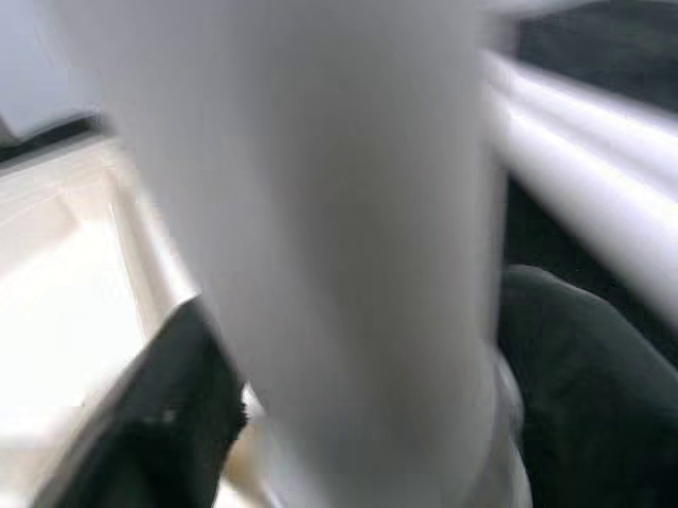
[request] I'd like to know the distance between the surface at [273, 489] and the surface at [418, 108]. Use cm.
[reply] Around 7 centimeters
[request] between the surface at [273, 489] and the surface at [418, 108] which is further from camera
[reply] The surface at [273, 489]
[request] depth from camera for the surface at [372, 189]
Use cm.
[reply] Around 5 centimeters
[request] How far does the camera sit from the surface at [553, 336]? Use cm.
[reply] Around 6 centimeters
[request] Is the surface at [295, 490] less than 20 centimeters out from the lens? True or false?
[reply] True
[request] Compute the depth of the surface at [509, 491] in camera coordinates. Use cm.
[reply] Around 7 centimeters
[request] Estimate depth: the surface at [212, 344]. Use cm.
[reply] Around 7 centimeters
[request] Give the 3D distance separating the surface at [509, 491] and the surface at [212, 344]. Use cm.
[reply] Around 5 centimeters
